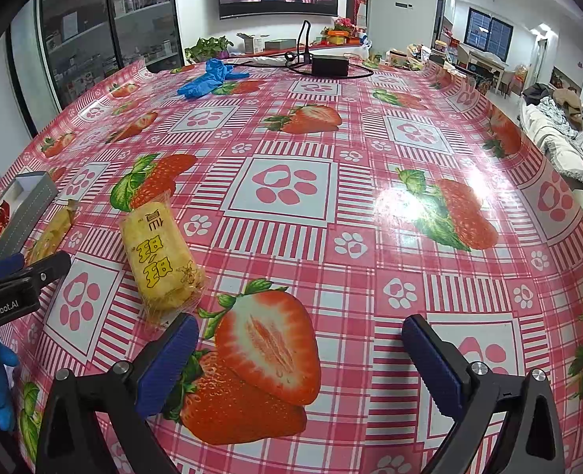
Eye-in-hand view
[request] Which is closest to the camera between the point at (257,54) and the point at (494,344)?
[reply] The point at (494,344).
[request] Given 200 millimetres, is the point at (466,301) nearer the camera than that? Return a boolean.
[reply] True
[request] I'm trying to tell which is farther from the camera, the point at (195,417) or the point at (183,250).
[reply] The point at (183,250).
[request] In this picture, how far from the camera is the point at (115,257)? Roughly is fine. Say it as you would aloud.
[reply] One hundred thirty-eight millimetres.
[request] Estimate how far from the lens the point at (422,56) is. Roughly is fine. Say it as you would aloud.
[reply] Nine hundred fifty-nine millimetres.
